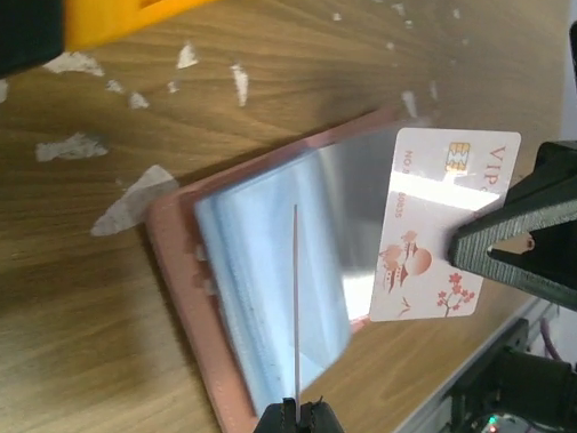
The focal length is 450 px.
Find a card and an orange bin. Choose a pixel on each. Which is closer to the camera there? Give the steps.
Card: at (451, 174), depth ≈ 18.0 cm
Orange bin: at (98, 17), depth ≈ 9.1 cm
Comparison: 9.1 < 18.0
Closer to the camera: orange bin
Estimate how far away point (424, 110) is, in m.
0.280
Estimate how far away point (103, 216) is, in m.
0.134
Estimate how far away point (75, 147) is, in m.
0.125
